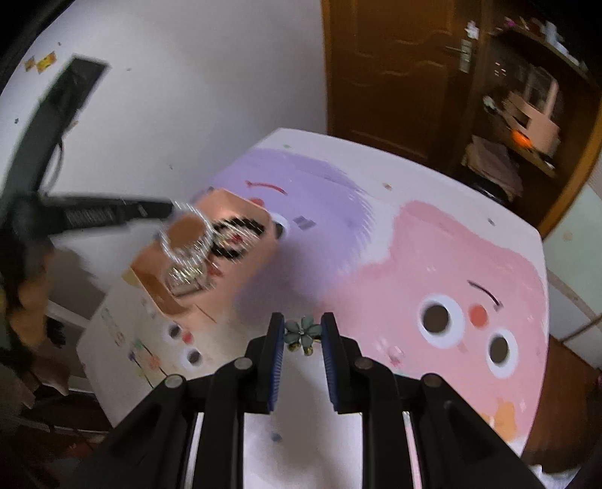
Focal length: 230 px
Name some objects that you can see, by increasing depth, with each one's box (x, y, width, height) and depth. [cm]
pink storage box: [131, 189, 146, 140]; 27.6 cm
black beaded bracelet: [211, 217, 54, 43]; 31.2 cm

